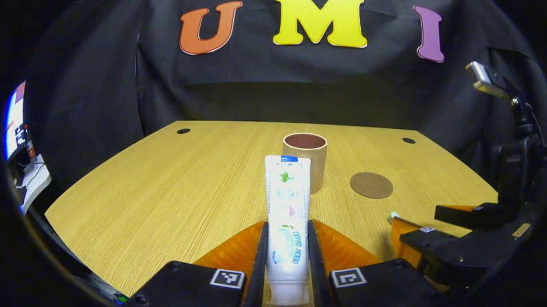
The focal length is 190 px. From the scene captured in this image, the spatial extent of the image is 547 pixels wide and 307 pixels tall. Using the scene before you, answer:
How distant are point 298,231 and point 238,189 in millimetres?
211

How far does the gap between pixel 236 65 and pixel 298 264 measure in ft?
2.243

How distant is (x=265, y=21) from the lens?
507 millimetres

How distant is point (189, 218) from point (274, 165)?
194mm

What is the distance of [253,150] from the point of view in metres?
0.461

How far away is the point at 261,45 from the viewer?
1.816ft

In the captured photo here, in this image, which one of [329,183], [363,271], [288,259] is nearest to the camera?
[363,271]

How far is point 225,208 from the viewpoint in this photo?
0.274 meters

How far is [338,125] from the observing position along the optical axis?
0.627 metres

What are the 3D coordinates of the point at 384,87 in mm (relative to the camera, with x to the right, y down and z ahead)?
(401, -274, 545)

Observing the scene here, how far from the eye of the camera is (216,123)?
0.681 meters

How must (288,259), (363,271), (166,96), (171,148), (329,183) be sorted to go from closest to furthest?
1. (363,271)
2. (288,259)
3. (329,183)
4. (171,148)
5. (166,96)

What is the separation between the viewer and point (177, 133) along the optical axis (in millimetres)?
588

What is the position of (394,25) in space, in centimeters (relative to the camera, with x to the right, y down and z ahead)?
(43.4, -54.0, 40.7)

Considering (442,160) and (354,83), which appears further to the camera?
(354,83)

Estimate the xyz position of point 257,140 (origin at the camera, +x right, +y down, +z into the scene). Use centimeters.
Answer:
(-4.6, -4.2, 52.1)

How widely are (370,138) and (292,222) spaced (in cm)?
50.3

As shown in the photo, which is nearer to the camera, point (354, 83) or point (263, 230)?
point (263, 230)

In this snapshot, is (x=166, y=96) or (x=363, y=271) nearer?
(x=363, y=271)

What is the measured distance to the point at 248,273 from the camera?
78 mm

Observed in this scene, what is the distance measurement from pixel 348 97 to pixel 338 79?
0.267 ft

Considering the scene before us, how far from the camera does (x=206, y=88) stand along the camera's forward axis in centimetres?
64.9
